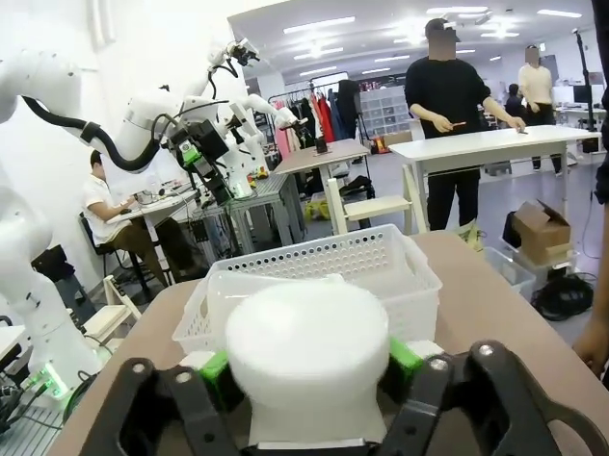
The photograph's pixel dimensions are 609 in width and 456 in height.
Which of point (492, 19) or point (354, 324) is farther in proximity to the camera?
point (492, 19)

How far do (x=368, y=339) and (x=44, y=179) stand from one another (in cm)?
381.5

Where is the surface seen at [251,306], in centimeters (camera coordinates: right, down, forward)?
(-1.9, 2.8, 12.3)

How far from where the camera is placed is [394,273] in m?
0.521

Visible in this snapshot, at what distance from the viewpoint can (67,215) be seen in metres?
3.125

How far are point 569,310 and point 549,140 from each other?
2.879 feet

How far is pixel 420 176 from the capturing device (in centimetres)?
151.0

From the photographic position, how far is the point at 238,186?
2377 mm

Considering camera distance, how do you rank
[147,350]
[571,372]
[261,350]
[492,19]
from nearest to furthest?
[261,350] → [571,372] → [147,350] → [492,19]

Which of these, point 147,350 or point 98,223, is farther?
point 98,223

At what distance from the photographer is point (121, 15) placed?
11.514 ft

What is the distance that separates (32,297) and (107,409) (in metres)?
0.659

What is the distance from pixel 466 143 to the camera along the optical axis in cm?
158.7

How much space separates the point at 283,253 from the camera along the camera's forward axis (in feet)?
1.721

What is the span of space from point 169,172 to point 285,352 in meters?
2.736

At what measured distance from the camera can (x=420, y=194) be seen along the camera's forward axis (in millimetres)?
1539

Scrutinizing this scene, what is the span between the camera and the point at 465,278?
456 mm

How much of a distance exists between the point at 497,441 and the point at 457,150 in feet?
5.128

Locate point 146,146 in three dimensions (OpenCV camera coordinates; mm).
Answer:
(-304, -159, 617)

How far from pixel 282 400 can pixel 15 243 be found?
678 mm

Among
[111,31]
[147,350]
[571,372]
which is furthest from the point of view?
[111,31]

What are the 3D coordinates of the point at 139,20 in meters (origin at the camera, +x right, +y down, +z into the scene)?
(-2.110, -2.669, 3.551)

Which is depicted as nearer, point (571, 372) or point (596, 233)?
point (571, 372)
